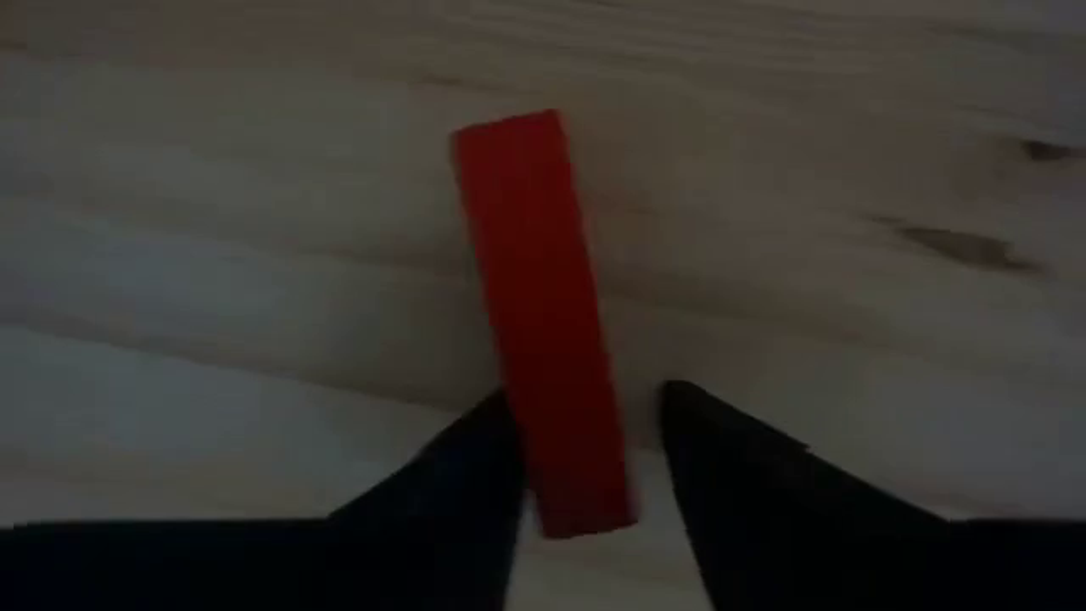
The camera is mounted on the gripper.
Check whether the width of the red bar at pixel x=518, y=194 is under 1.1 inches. yes
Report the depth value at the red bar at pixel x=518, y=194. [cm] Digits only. 7.1
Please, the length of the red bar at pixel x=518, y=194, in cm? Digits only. 5.8
